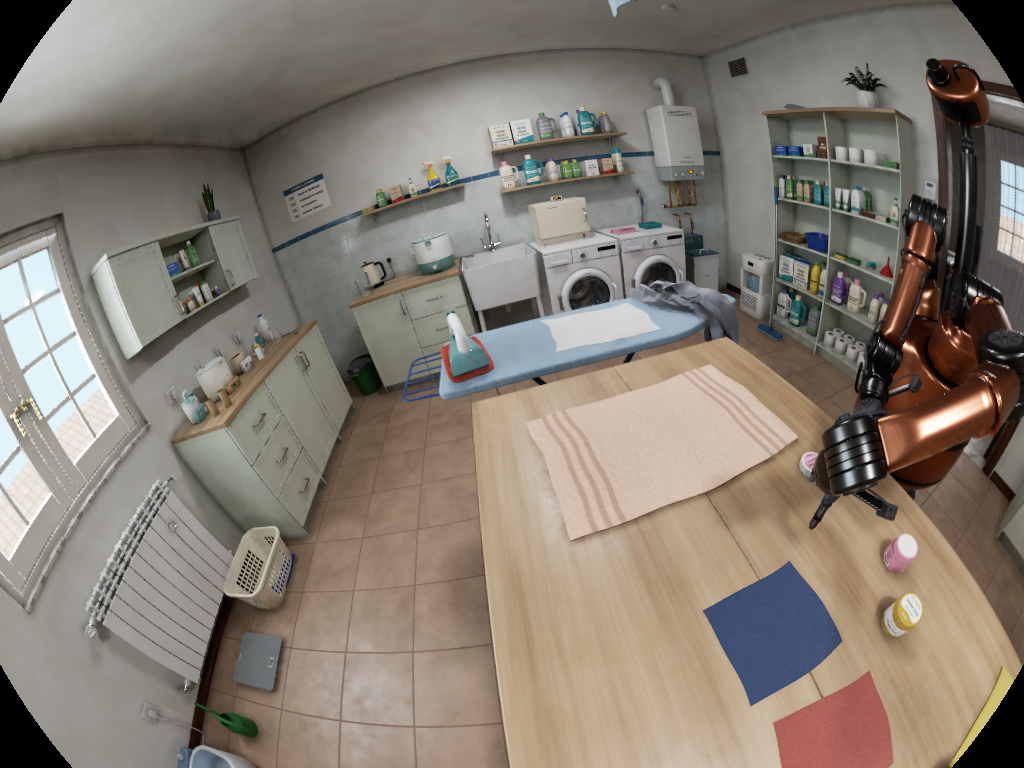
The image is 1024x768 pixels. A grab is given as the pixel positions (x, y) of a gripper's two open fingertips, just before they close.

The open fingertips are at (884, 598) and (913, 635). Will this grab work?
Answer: Yes

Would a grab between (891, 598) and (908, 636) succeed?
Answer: Yes

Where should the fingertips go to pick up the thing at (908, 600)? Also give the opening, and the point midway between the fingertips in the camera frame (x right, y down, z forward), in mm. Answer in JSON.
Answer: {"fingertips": [[890, 598], [907, 638]], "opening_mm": 76, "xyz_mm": [552, 334, 189]}

